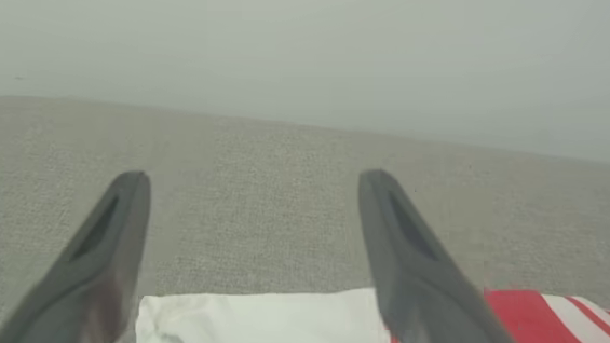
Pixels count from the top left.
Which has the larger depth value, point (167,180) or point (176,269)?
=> point (167,180)
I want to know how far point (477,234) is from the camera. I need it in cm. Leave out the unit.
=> 34.2
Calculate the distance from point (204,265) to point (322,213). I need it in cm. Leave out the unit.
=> 8.8
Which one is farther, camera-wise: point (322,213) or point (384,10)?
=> point (384,10)
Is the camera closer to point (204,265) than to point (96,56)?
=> Yes.
